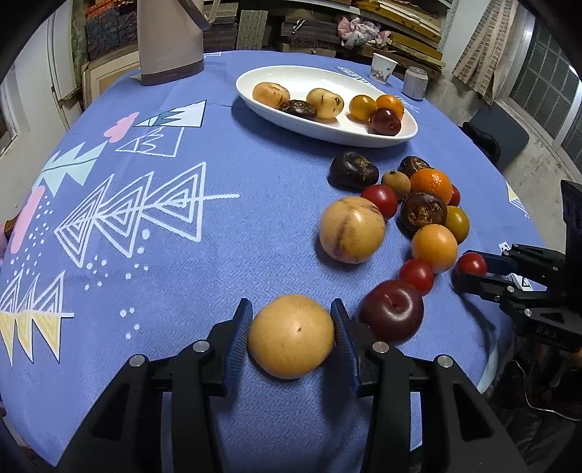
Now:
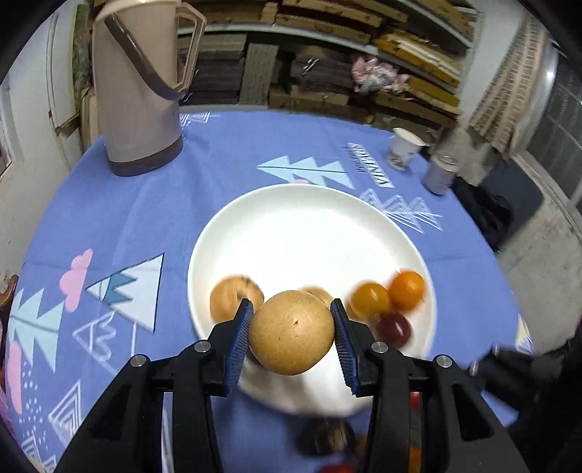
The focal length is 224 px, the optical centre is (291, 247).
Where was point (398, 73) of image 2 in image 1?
[381, 29]
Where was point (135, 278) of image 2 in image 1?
[182, 111]
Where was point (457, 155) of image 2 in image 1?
[443, 103]
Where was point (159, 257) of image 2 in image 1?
[202, 102]
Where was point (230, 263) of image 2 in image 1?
hidden
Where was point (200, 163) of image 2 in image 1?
[223, 71]
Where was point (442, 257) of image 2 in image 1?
[424, 124]
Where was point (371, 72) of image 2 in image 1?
[355, 29]
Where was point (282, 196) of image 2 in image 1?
[292, 71]
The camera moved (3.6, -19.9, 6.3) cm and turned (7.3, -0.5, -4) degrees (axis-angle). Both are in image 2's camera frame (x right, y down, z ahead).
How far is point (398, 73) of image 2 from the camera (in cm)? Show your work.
Match in image 1: (381, 29)
Lens distortion: too large to triangulate
Depth ≈ 95.9 cm
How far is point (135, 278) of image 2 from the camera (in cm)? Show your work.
Match in image 1: (182, 111)
Lens distortion: too large to triangulate
Depth ≈ 20.1 cm
